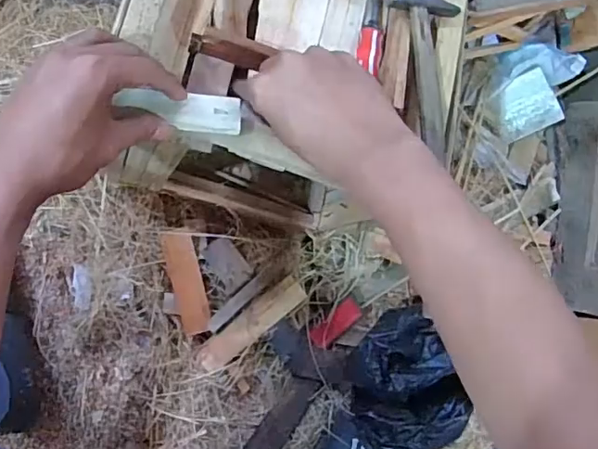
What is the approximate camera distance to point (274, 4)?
1.580 ft

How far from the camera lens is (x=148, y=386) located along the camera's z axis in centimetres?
64.5

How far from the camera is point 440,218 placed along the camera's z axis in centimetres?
32.5

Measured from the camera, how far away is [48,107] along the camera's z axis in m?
0.301

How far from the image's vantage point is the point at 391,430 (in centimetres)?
68.6

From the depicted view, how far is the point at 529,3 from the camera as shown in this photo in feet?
1.901

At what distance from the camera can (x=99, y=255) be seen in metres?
0.635

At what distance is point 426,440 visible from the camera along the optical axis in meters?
0.658

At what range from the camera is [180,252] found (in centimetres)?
64.6
